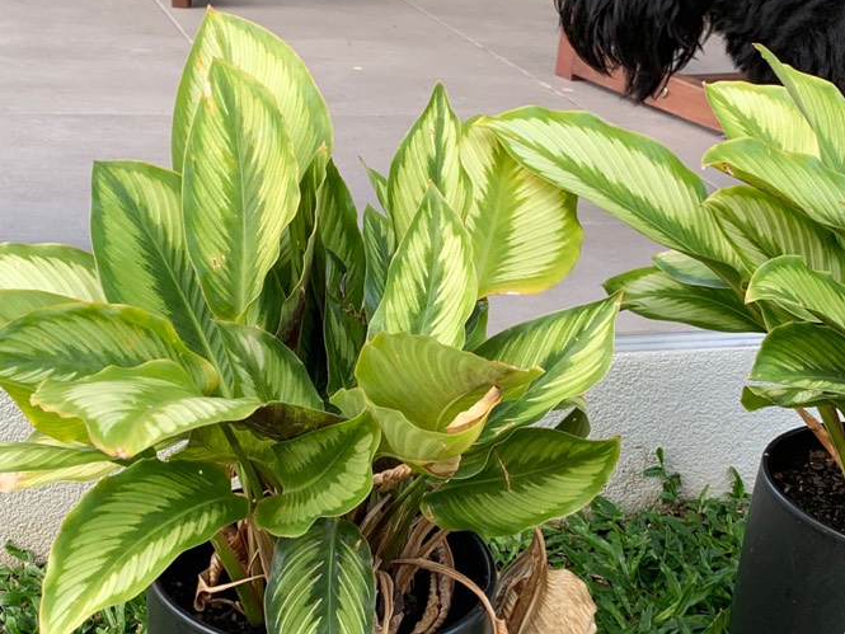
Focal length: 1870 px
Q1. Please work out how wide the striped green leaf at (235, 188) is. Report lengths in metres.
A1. 0.095 m

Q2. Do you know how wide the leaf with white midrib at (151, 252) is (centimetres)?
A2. 8.1 cm

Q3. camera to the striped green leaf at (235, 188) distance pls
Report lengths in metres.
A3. 1.564 m

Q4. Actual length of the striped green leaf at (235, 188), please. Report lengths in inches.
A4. 8.2 in

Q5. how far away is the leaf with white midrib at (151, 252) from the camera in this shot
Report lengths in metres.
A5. 1.606 m

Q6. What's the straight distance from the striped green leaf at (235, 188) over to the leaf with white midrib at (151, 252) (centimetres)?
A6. 10.1 cm

